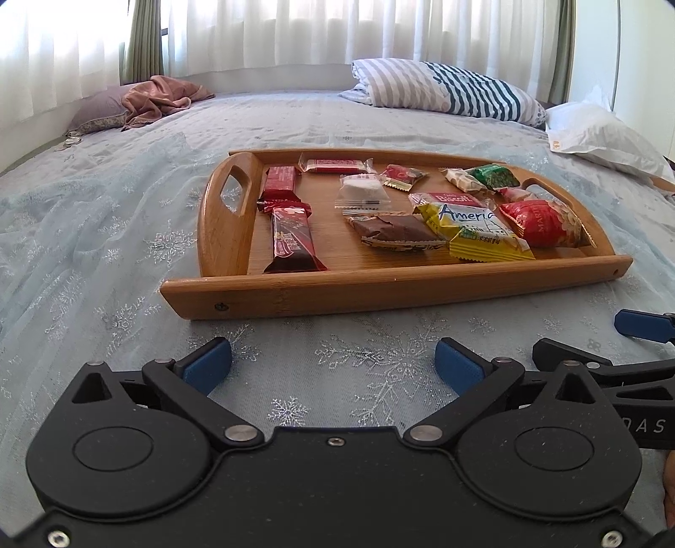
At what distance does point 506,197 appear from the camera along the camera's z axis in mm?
300

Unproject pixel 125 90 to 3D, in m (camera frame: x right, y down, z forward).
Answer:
(-0.794, -0.654, 0.843)

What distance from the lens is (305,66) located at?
4.476 ft

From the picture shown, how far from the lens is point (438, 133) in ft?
2.204

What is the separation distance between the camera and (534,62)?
127.8 cm

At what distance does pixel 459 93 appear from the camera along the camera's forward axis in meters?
1.061

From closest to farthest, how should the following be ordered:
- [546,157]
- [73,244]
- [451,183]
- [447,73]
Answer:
[73,244]
[451,183]
[546,157]
[447,73]

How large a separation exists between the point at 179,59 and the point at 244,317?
1.728 meters

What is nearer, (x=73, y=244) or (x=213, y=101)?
(x=73, y=244)

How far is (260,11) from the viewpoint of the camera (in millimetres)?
1160

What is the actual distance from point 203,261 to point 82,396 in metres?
0.111

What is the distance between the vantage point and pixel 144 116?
0.774 m

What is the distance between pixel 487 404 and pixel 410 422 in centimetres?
5.9

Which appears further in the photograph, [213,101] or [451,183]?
[213,101]

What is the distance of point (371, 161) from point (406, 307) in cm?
23.4

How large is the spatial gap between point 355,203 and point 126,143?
59.8cm

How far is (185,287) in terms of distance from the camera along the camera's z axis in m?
0.148

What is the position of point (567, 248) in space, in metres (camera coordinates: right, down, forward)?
(0.201, -0.015, 0.222)

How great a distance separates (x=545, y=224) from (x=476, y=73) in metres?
1.434

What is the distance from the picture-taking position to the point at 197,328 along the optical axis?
6.20 inches

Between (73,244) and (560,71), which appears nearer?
(73,244)

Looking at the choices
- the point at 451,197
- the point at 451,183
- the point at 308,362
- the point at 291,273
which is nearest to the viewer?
the point at 308,362

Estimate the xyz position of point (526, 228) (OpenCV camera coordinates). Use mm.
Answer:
(150, -30, 217)
